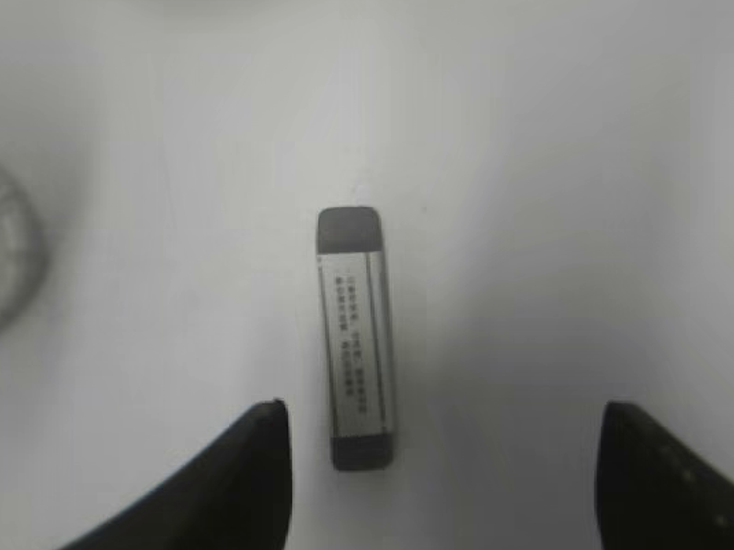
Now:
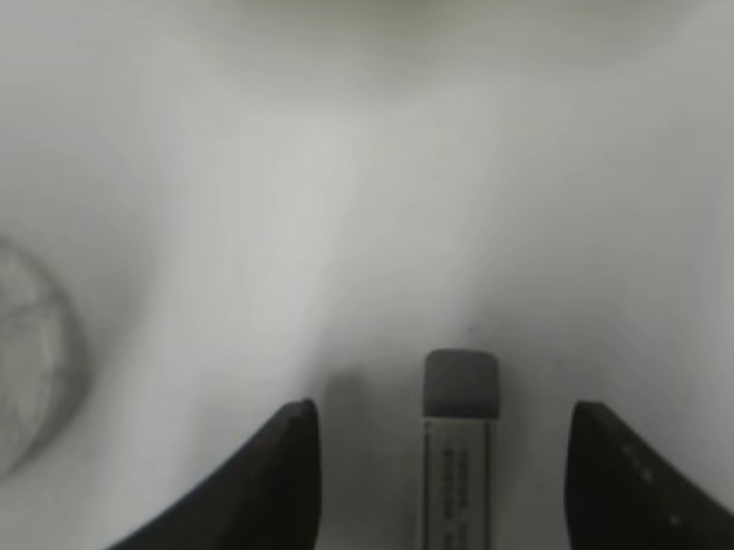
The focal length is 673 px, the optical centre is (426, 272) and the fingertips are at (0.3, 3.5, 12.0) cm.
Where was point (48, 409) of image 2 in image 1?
[14, 286]
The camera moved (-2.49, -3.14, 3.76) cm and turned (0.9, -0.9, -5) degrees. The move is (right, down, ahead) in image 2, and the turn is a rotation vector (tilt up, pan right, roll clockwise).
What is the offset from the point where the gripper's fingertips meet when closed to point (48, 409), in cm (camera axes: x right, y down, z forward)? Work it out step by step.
In image 1: (14, 286)
Lens distortion: small
With the camera's turn undone = (14, 286) rotated by (-0.9, 0.9, 5) degrees = (28, 261)
Disparity in y = 261 − 409 = -148 px
Pixels from centre = 261 − 272 = -11 px
Depth = (focal length × move down − pixels from centre × move ahead) / disparity = (673 × (-3.14) − (-11) × 3.76) / (-148) = (-2113.22 − (-41.36)) / (-148) = -2071.86 / (-148) = 14.0 cm
Right of the camera = (x − centre x) × depth / focal length = (48 − 426) × 14.0 / 673 = -7.9 cm
Down from the camera = (y − centre y) × depth / focal length = (409 − 272) × 14.0 / 673 = 2.8 cm
Offset = (right, down, depth) − fingertips = (-7.9, 2.8, 14.0) − (0.3, 3.5, 12.0) = (-8.2, -0.7, 2.0) cm
If I closed now, would that point be between the fingertips? no
